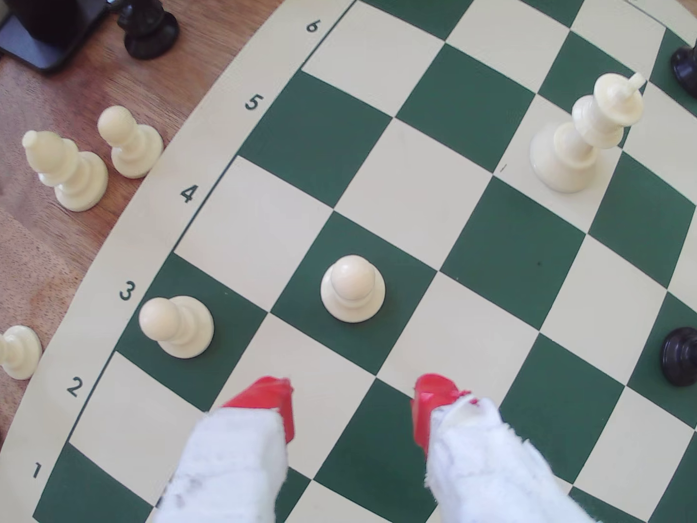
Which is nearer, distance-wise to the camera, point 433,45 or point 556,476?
point 556,476

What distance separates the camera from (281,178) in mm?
184

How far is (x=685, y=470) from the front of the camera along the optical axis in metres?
0.165

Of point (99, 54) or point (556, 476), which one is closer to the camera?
point (556, 476)

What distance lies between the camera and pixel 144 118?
0.190 metres

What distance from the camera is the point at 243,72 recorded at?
0.192 meters

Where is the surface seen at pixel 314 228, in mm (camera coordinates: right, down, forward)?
(-10, -10, 181)

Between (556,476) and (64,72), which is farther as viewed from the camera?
(64,72)

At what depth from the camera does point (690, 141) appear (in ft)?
0.622

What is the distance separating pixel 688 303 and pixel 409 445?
0.108 m

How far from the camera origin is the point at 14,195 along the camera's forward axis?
0.185 metres

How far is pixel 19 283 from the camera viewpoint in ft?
0.586

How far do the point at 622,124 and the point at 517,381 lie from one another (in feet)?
0.273

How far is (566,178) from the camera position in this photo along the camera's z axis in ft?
0.585

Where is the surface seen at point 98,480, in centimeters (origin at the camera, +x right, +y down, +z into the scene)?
(-8.1, 7.0, 16.5)

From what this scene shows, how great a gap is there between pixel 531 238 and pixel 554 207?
0.014m

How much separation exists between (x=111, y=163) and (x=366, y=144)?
0.086 meters

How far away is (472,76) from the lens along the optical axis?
192mm

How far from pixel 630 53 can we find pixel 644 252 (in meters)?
0.081

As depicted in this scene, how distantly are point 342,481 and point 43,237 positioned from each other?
0.128 m

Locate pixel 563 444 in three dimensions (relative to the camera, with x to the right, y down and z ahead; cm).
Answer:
(6.7, 5.7, 16.8)
